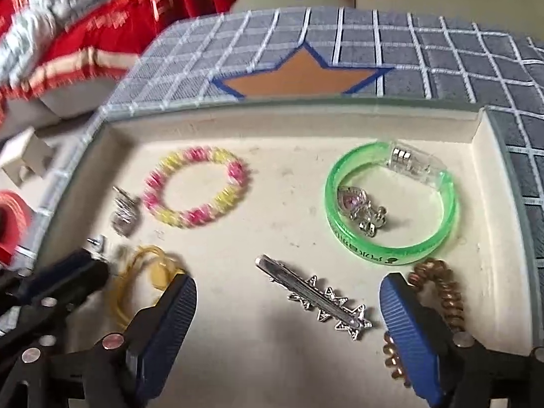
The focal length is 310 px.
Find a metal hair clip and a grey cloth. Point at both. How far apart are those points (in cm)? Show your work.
Metal hair clip: pixel (355, 204), depth ≈ 16.7 cm
Grey cloth: pixel (53, 7), depth ≈ 86.0 cm
Difference across the image ≈ 135.6 cm
Depth difference = 86.0 - 16.7 = 69.3 cm
Total distance = sqrt(difference across the image^2 + depth difference^2) = sqrt(135.6^2 + 69.3^2) = 152.3 cm
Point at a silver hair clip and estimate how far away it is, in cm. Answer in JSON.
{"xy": [307, 295], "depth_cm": 14.8}
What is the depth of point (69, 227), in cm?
19.1
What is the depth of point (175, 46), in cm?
33.5
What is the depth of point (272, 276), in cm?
15.6
